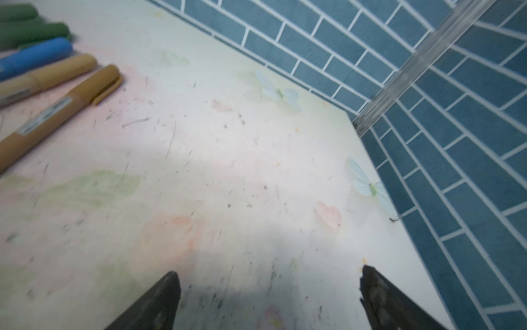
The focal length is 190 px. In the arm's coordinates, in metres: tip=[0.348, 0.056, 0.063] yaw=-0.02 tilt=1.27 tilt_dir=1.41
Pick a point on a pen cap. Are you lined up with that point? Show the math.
Pen cap: at (99, 82)
Where the gripper would land, going straight down: (233, 303)
Error right in the picture ≈ -0.155 m
Error up in the picture ≈ 0.150 m
Picture right, in the arm's axes = (cos(yaw), sin(yaw)) = (cos(-0.02), sin(-0.02)) = (1.000, -0.020)
Picture up, in the arm's axes = (-sin(yaw), cos(yaw)) = (0.020, 1.000)
Move = error right × picture right + error up × picture up = -0.155 × (1.000, -0.020) + 0.150 × (0.020, 1.000) = (-0.152, 0.153) m
Target = tip + move = (0.348, 0.056) + (-0.152, 0.153) = (0.196, 0.209) m
Length of the move = √((-0.152)² + 0.153²) = 0.216 m
Lined up (within 0.02 m)? 0.216 ≥ 0.02, so no
